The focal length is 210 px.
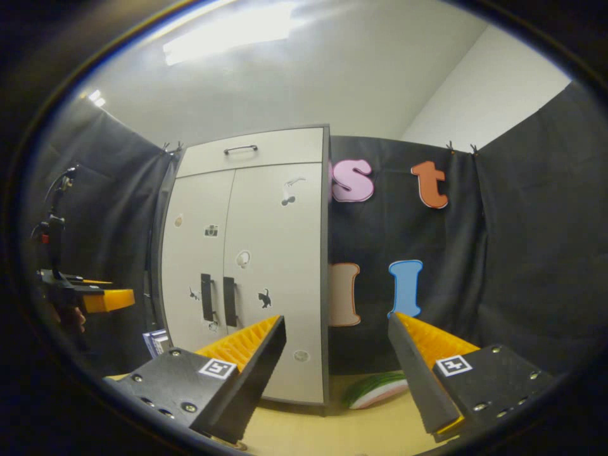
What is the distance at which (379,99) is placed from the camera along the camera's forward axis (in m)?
1.49

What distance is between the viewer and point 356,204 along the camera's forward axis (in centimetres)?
82.5

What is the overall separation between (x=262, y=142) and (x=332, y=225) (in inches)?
17.92

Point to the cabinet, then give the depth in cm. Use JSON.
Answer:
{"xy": [246, 266], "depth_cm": 49.1}

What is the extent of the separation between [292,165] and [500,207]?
0.95m

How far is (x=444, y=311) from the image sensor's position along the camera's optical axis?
2.240 ft

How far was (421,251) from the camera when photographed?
30.00 inches

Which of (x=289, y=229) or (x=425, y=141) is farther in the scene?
(x=425, y=141)

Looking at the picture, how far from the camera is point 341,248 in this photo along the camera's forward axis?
0.80 meters

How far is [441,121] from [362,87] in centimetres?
78.3

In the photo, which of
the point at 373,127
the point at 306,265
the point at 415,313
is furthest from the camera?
the point at 373,127

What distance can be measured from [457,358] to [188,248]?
626 millimetres

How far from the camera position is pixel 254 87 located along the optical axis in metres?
1.47

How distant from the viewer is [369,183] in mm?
829

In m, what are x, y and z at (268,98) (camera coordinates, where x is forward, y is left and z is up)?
(1.621, 0.408, 1.444)

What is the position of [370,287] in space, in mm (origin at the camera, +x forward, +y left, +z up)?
(767, -269, -281)

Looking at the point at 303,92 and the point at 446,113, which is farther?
the point at 303,92

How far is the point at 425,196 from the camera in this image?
0.80 metres
